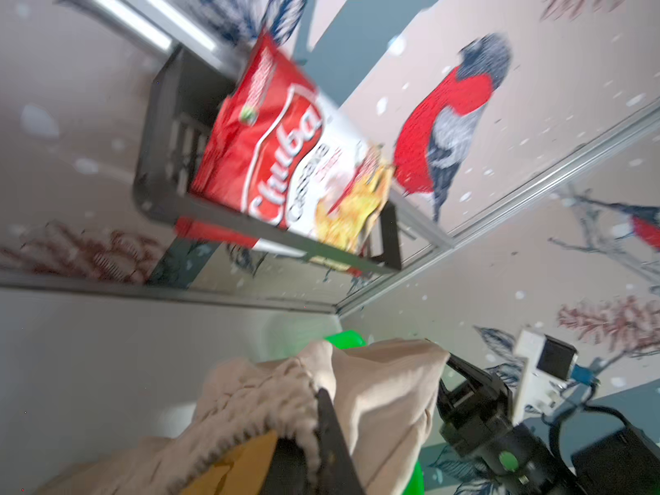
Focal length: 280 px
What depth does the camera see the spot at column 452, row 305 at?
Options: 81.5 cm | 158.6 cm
81.5 cm
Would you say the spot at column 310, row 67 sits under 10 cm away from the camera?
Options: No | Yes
No
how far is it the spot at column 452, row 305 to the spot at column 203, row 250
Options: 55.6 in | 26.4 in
26.4 in
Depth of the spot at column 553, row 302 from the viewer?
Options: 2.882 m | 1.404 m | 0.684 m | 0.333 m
0.684 m
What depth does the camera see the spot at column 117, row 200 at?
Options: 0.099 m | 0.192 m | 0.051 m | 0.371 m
0.371 m
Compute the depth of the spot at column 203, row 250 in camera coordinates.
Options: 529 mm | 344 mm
529 mm
